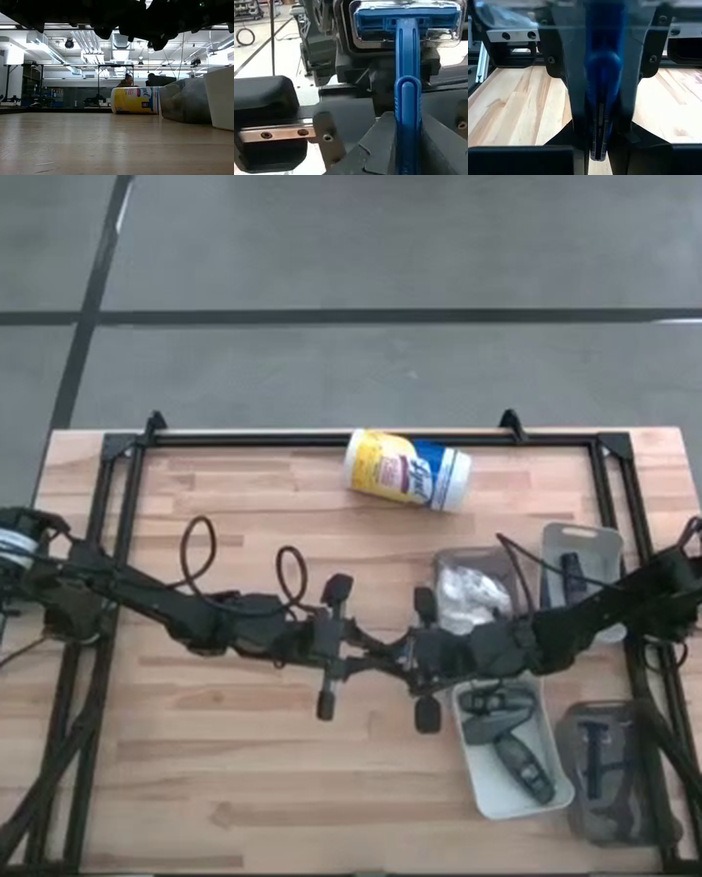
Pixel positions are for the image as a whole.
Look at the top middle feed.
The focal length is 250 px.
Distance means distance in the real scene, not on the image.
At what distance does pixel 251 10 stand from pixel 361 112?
5.524m

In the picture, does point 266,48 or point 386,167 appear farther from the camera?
point 266,48

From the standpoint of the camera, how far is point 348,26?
0.115m

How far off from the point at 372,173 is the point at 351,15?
69 mm

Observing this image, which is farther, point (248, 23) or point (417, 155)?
point (248, 23)

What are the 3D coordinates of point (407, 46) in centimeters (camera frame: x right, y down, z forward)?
(2.2, -1.5, 9.3)

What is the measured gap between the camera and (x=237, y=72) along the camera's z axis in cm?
315.9

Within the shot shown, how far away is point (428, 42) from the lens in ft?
0.348

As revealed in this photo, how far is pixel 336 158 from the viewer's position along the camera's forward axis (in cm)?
13.5

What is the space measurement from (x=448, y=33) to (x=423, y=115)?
0.116 ft

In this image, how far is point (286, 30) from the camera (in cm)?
431.8

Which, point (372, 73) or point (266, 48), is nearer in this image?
point (372, 73)

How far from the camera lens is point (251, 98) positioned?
126 millimetres

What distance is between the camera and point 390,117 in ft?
0.328

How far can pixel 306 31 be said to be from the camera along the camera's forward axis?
1.514 feet

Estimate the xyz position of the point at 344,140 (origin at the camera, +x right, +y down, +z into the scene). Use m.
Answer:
(-0.003, 0.025, 0.122)

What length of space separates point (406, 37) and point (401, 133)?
3.6cm
